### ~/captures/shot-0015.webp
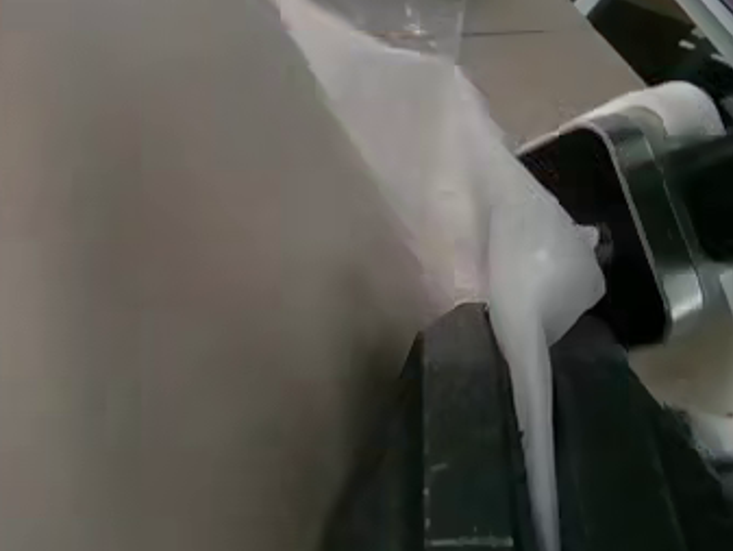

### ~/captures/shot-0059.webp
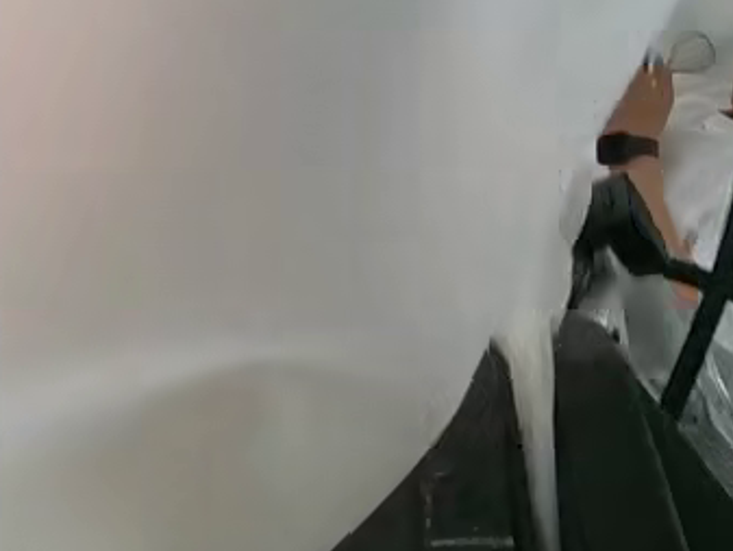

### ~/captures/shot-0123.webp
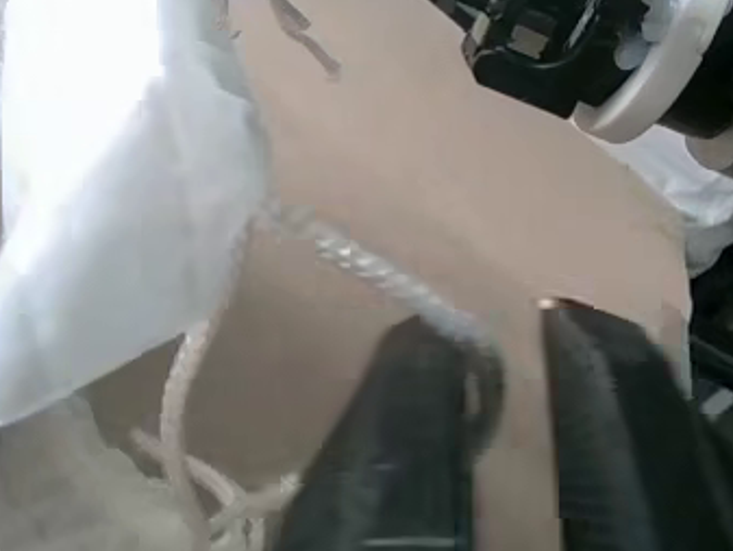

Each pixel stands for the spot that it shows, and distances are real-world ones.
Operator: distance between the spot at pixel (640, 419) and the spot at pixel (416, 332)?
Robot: 2.5 cm.
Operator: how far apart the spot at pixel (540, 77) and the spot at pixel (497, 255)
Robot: 17.3 cm.
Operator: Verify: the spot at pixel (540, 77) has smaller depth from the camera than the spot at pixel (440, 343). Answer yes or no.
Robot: No.
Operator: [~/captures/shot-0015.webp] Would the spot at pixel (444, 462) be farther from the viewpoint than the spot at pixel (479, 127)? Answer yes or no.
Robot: No.
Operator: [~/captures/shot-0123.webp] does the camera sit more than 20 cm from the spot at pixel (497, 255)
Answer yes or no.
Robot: Yes.
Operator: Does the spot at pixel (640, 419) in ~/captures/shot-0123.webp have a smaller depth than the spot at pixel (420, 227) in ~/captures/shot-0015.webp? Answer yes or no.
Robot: Yes.
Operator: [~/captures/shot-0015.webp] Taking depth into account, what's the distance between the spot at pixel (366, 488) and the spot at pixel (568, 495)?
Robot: 1.6 cm.
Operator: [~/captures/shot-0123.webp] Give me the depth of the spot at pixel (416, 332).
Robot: 8.8 cm.
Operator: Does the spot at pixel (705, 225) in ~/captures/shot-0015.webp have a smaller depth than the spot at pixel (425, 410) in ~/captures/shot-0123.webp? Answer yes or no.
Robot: No.
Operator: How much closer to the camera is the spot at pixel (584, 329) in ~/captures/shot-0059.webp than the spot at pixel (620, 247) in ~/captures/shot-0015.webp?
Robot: 5.3 cm.
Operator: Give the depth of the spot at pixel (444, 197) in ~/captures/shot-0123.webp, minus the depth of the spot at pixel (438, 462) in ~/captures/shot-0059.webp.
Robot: 30.7 cm.
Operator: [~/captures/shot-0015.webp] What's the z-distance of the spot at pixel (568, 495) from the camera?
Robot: 6.3 cm.
